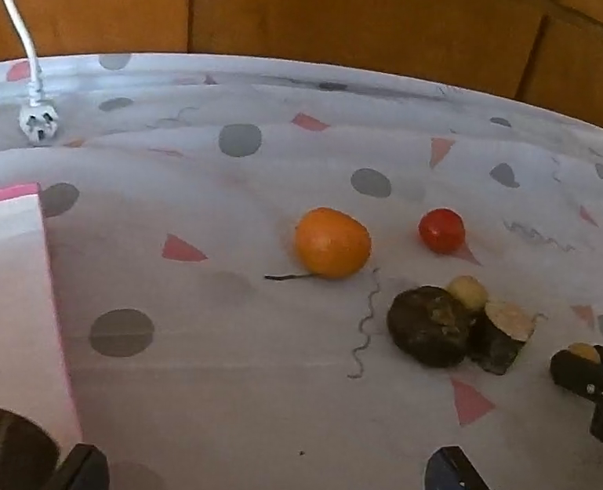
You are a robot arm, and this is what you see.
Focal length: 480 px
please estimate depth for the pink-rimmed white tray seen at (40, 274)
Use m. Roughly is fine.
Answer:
0.22 meters
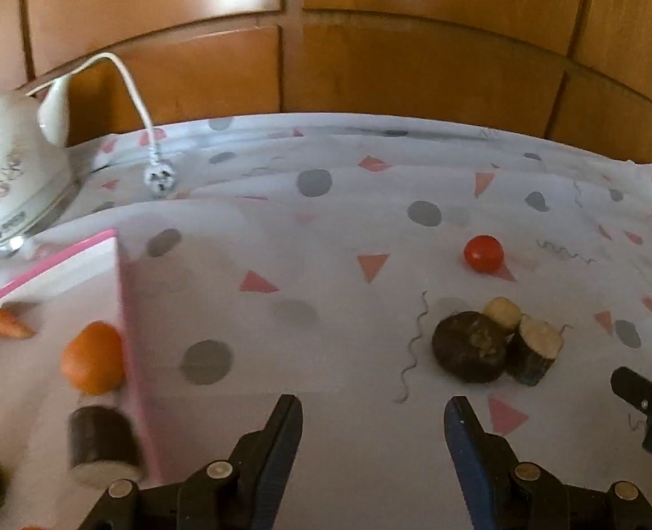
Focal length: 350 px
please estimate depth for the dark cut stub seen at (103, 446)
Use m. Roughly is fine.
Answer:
0.11 meters
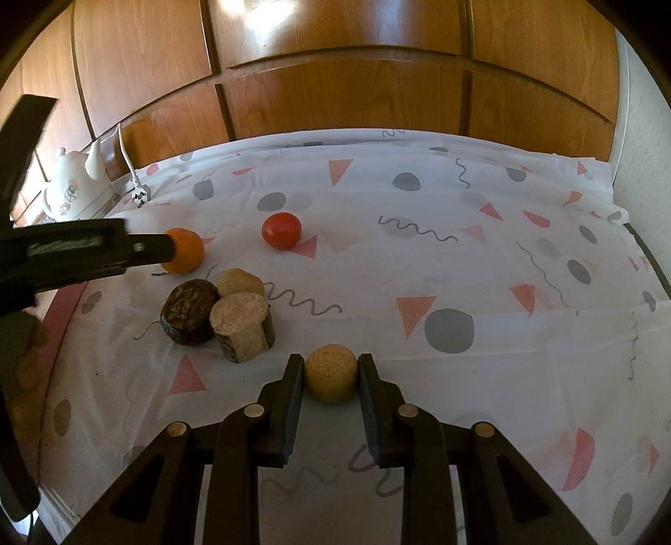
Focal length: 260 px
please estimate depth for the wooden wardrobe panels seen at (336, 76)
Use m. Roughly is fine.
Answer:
0.28 meters
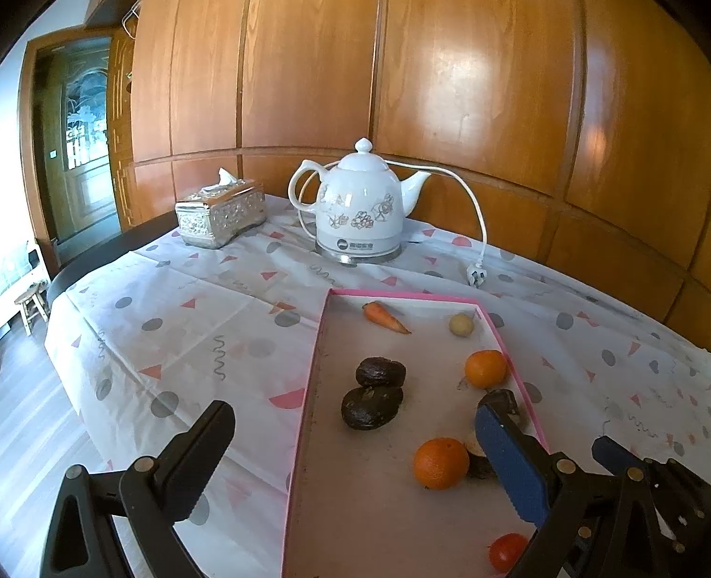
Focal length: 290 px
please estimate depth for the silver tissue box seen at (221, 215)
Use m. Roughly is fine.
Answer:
0.49 meters
